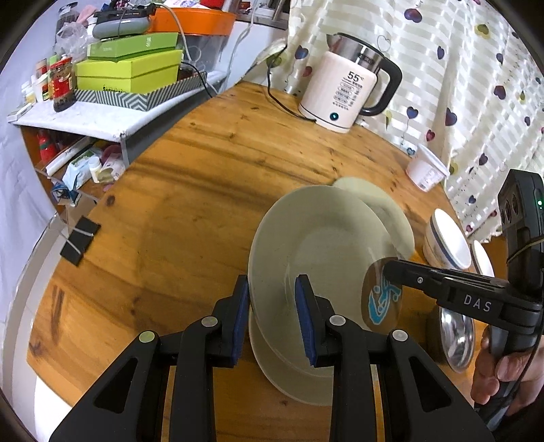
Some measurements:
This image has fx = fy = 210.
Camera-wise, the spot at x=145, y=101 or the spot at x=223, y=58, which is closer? spot at x=145, y=101
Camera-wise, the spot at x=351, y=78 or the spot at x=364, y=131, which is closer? spot at x=351, y=78
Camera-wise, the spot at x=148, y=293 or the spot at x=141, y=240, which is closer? spot at x=148, y=293
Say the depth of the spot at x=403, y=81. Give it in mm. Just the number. 443
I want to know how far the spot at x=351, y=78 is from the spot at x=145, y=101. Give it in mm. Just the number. 410
